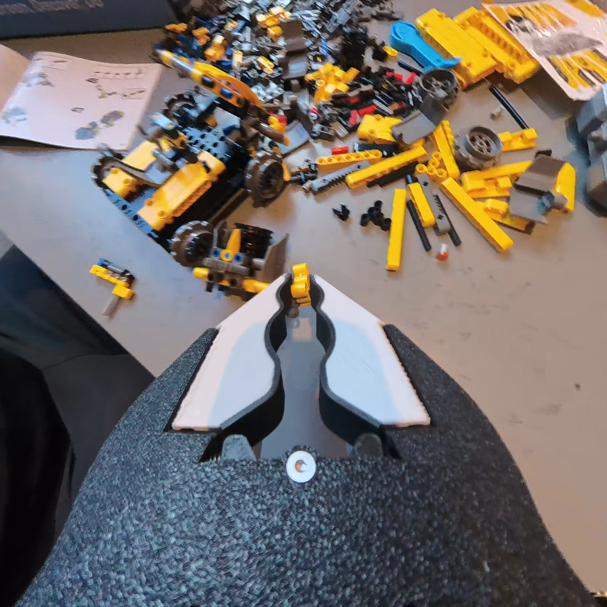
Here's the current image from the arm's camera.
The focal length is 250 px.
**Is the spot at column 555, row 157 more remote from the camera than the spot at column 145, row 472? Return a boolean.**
true

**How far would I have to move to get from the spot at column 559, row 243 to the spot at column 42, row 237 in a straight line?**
447 millimeters

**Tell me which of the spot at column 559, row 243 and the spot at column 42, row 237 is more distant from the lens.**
the spot at column 42, row 237

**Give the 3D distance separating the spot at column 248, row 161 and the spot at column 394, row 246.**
140 millimeters

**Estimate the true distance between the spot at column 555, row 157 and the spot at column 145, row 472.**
323 millimeters

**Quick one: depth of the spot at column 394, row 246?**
195 millimeters

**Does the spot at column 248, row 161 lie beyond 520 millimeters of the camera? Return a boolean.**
false

